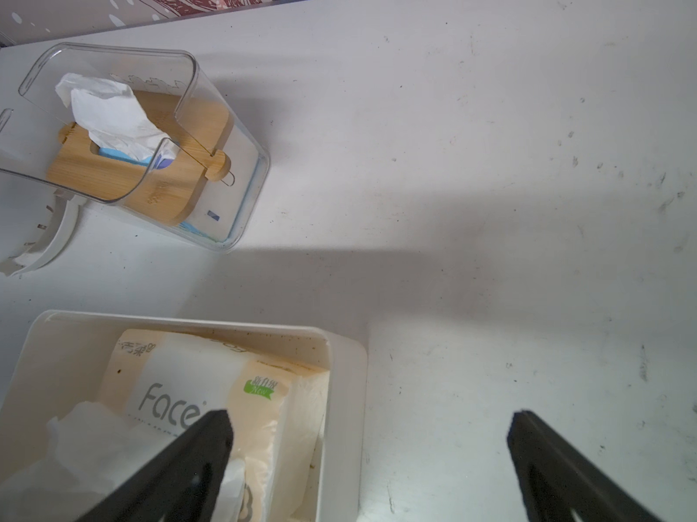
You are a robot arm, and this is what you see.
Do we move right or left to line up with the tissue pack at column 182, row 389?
Left
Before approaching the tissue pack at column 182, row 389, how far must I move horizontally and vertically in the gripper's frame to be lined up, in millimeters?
Left by 115 mm / down by 60 mm
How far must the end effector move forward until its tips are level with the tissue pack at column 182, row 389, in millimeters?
64 mm
